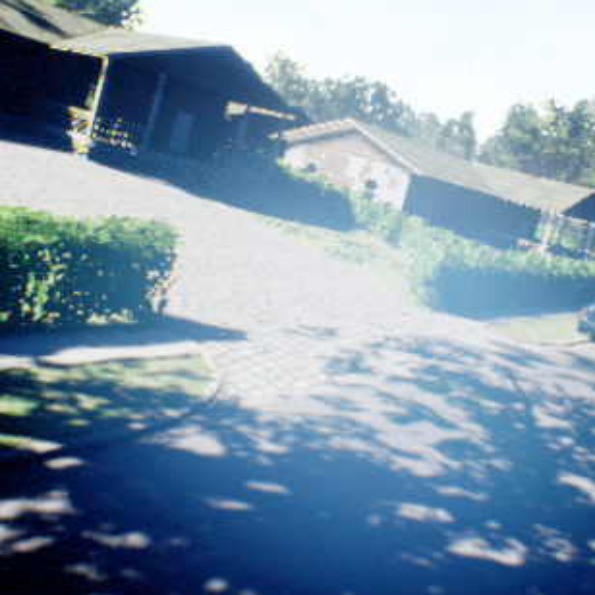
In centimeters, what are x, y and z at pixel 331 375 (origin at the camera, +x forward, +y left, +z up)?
(1196, -70, -140)

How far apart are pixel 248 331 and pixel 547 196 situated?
3323 cm

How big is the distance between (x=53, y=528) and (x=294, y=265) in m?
14.3

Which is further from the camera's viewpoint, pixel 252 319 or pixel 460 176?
pixel 460 176

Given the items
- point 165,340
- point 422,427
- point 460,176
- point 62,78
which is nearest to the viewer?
point 422,427

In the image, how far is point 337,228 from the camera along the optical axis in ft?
102

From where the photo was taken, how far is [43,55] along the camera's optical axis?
93.9ft

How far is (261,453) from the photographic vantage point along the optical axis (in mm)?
8607

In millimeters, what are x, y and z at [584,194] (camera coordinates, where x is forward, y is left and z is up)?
(40392, -20187, 7140)

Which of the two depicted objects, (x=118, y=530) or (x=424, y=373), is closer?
(x=118, y=530)

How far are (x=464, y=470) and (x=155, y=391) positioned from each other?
4.60 metres

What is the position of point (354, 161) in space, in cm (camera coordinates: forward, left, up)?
(3708, -354, 837)

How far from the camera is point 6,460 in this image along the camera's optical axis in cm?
730

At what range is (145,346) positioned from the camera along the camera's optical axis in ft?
36.7

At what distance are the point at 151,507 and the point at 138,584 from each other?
1.14 m

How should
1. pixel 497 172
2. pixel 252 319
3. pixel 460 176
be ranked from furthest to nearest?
pixel 497 172
pixel 460 176
pixel 252 319

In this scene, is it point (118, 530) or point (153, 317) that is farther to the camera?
point (153, 317)

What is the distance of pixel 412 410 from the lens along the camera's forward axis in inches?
439

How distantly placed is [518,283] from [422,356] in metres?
11.3

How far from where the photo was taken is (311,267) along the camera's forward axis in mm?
20757

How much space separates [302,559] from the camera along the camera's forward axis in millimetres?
6714

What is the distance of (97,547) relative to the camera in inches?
251

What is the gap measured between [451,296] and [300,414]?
11569mm
